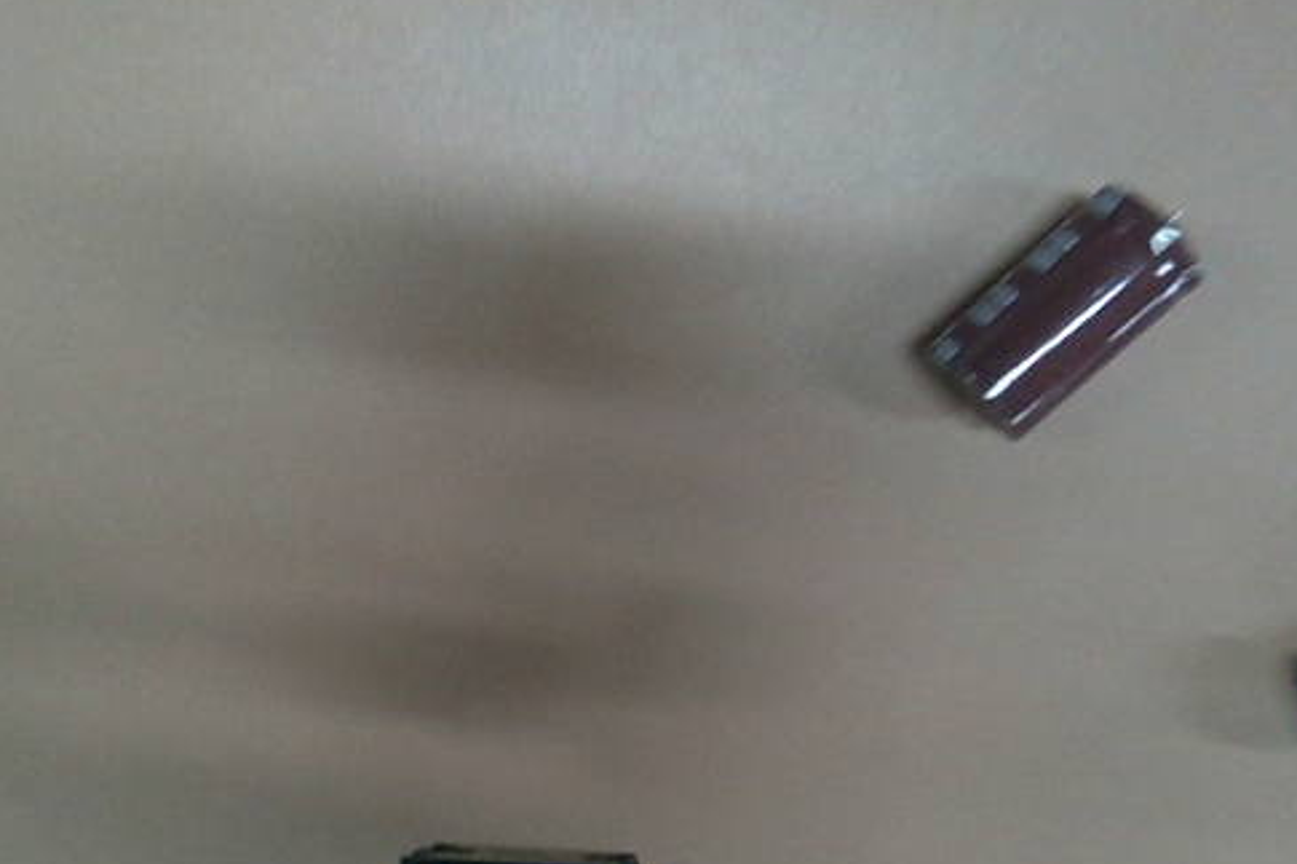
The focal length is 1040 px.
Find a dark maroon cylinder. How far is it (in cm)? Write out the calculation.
Position in the image: (1116, 266)
Endpoints: (1022, 258), (1111, 358)
Size in the image = √((1111 − 1022)² + (358 − 258)²) = 134 px
True size ≈ 2.9 cm
Distance from the camera = focal length × true size / size in the image = 1040 × 2.9 / 134 = 22.5 cm
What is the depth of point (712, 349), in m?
0.249
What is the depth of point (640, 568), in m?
0.269
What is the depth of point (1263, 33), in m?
0.224
